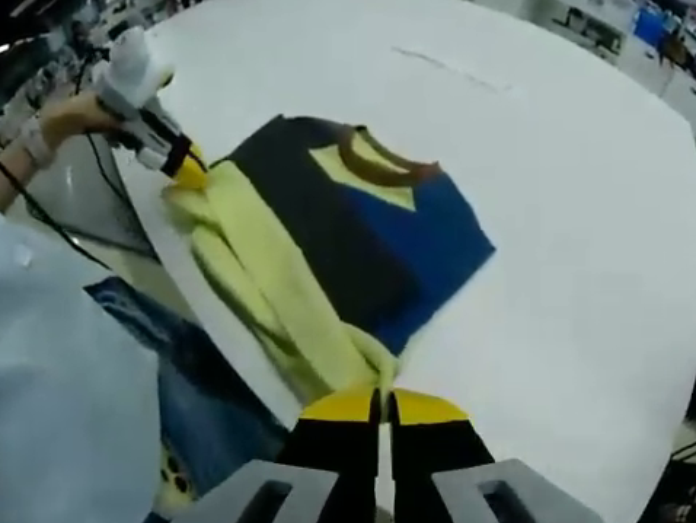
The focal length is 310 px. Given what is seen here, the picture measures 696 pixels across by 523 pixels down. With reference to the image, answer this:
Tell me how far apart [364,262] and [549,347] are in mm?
197

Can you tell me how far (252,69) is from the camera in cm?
53.2

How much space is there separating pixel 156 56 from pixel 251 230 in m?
0.988

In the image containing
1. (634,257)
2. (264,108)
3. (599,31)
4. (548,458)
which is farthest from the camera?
(599,31)

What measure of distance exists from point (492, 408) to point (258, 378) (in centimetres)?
20.4

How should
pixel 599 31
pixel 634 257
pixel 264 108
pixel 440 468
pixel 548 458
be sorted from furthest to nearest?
pixel 599 31 → pixel 264 108 → pixel 634 257 → pixel 548 458 → pixel 440 468

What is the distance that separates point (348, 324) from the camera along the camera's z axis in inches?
10.44

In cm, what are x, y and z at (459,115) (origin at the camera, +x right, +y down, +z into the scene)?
(15.9, -21.6, 39.7)

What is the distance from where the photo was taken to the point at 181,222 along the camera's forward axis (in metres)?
0.348

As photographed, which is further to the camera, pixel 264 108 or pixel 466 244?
pixel 264 108

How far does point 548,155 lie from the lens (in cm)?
35.0

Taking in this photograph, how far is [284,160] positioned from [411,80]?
0.269 meters

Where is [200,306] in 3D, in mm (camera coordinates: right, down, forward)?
(-153, 46, 291)

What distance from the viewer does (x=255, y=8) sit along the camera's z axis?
848 mm

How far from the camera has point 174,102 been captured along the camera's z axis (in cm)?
51.3

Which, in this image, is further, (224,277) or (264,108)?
(264,108)

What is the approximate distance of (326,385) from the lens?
0.230m

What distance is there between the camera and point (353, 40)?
1.847ft

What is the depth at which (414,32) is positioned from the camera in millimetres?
574

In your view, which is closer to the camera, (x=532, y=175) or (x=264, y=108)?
(x=532, y=175)

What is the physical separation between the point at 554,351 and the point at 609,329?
8.0 cm

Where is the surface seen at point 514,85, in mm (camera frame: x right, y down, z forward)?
(300, -330, 443)

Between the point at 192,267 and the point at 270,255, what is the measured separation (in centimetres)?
10.2
